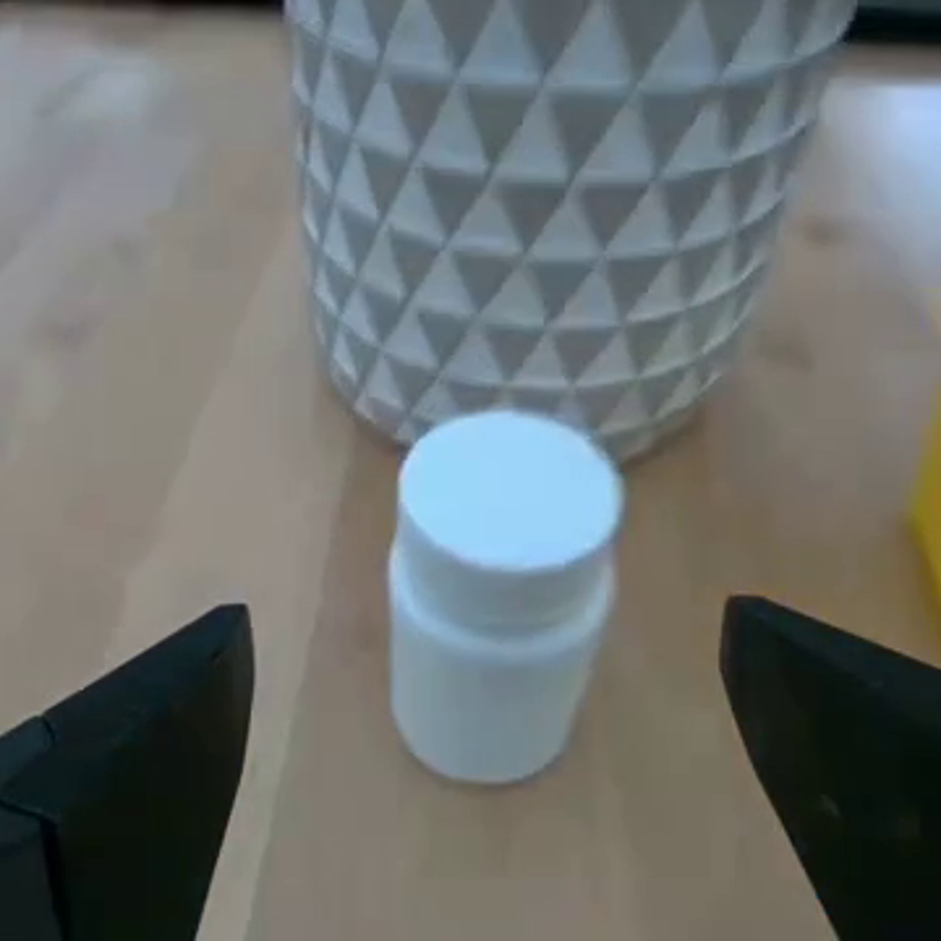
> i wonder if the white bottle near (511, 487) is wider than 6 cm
No.
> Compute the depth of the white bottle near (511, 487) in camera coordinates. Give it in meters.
Estimated at 0.136 m.
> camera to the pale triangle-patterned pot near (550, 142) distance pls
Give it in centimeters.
16.5 cm or so.
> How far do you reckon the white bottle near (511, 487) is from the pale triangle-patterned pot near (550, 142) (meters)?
Approximately 0.074 m.
